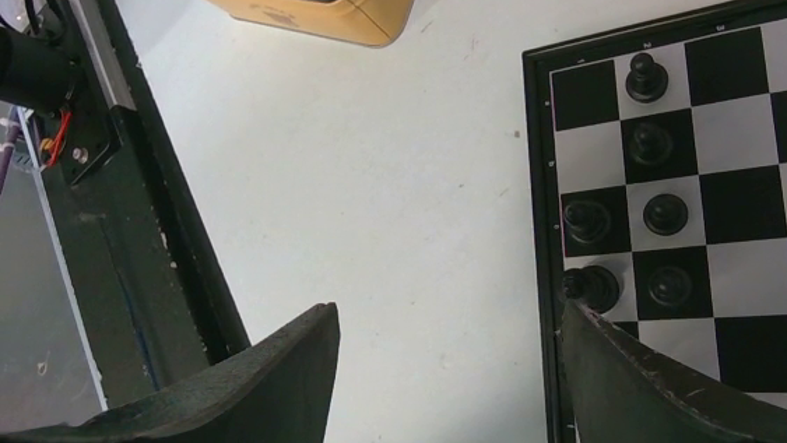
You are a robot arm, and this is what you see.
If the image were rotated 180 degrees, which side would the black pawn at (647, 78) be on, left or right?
left
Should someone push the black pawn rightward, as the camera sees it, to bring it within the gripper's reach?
no
